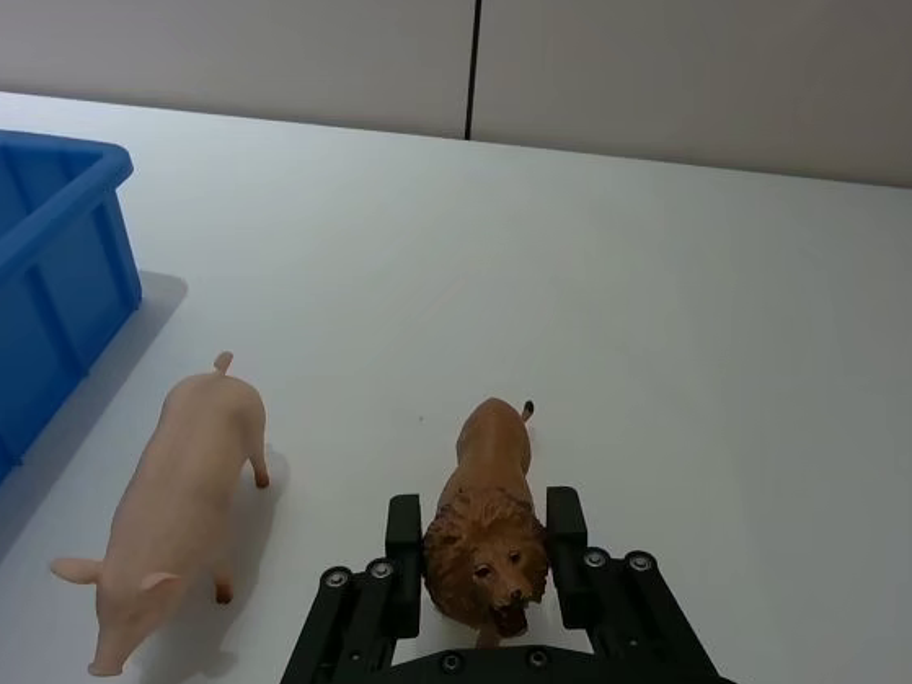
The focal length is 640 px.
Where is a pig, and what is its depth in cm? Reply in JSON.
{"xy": [168, 532], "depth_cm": 16.5}
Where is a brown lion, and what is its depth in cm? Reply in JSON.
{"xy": [485, 537], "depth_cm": 15.6}
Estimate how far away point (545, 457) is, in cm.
25.6
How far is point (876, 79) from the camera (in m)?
0.432
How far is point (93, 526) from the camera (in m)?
0.216
